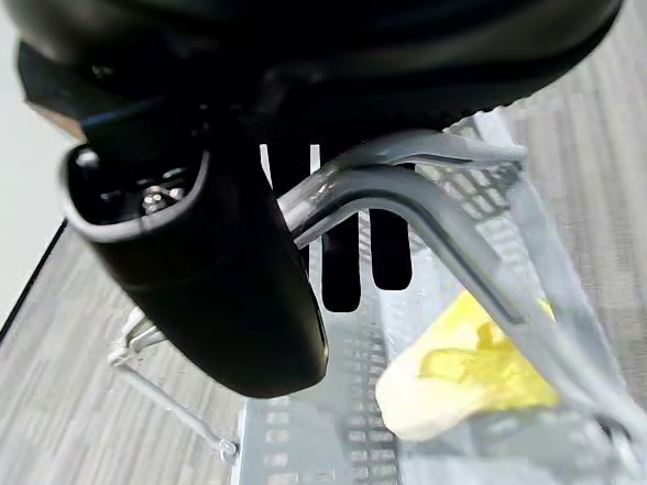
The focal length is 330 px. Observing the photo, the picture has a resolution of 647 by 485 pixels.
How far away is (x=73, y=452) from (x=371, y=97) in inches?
68.72

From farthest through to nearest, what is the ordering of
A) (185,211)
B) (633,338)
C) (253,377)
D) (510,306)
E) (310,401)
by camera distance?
(633,338) → (310,401) → (510,306) → (253,377) → (185,211)

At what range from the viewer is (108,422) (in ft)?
3.923

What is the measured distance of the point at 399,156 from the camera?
0.084 m

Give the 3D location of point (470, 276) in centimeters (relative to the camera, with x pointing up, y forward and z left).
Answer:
(-0.9, 9.2, -4.0)

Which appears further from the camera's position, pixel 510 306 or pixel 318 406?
pixel 318 406

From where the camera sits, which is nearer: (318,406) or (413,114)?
(413,114)

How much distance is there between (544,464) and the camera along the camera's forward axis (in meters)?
0.286

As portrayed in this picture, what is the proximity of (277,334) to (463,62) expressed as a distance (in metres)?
0.057

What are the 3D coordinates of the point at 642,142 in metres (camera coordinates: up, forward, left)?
(0.187, 0.632, -0.593)

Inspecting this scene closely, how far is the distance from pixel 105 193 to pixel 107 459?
1.458 metres

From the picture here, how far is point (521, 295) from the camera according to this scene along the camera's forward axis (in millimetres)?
97

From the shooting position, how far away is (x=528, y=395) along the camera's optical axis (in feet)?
0.715

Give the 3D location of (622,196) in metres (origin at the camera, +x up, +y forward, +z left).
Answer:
(0.083, 0.611, -0.536)

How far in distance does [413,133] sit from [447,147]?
1.8cm

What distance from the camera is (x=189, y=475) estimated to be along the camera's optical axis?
862 millimetres

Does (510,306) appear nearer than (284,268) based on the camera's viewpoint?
No

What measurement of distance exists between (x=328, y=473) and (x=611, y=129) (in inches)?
31.84

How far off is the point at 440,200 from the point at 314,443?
267mm

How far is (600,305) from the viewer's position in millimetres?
551

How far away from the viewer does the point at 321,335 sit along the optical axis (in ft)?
0.262

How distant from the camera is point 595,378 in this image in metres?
0.151

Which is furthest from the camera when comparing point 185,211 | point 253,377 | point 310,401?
point 310,401
